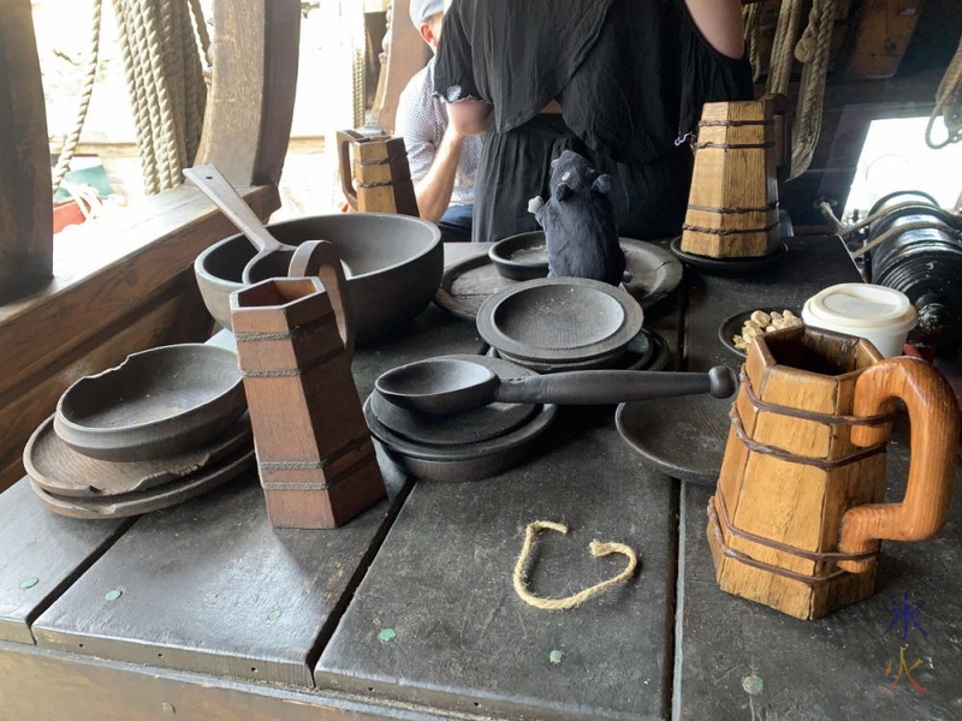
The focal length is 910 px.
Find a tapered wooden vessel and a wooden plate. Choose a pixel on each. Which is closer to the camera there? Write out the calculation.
Tapered wooden vessel: pixel (303, 405), depth ≈ 65.6 cm
Wooden plate: pixel (490, 281), depth ≈ 108.0 cm
Comparison: 65.6 < 108.0
Answer: tapered wooden vessel
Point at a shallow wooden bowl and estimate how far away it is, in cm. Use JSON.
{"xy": [153, 404], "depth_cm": 80.9}
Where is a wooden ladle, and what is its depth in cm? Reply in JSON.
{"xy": [554, 387], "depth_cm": 72.7}
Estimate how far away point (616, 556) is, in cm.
64.7
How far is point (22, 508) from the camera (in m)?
0.736
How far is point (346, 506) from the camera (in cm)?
69.3
